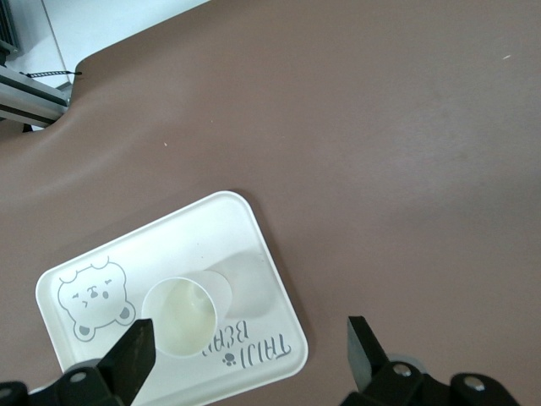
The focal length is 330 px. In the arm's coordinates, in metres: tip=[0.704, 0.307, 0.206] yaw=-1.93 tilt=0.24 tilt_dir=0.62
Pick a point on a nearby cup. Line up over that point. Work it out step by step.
Nearby cup: at (182, 314)
Where the gripper would land: (299, 260)
Offset right in the picture ~ -0.139 m
Offset up in the picture ~ -0.065 m
Picture right, in the arm's axes = (cos(yaw), sin(yaw)) = (cos(-1.93), sin(-1.93)) = (-0.352, -0.936)
Picture up, in the arm's axes = (-sin(yaw), cos(yaw)) = (0.936, -0.352)
Move = offset right * picture right + offset up * picture up = -0.139 * (-0.352, -0.936) + (-0.065) * (0.936, -0.352) = (-0.012, 0.153) m
Target = tip + move = (0.704, 0.307) + (-0.012, 0.153) = (0.692, 0.460) m
Length of the move = sqrt((-0.012)**2 + 0.153**2) = 0.153 m
Lined up to begin with (within 0.02 m)? 0.153 >= 0.02, so no
